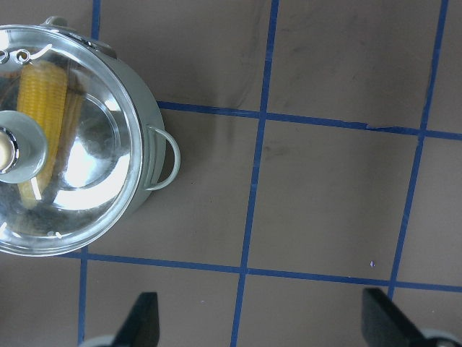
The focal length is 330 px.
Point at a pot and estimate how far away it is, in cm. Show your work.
Location: (84, 137)
Endpoints: (90, 38), (90, 242)
Apparent size = 242 - 38 = 204 px
True size: about 22.1 cm
Depth = focal length * true size / apparent size = 330 * 22.1 / 204 = 35.8 cm
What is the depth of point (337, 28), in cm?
46.2
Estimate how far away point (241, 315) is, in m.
0.53
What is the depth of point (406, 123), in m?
0.49
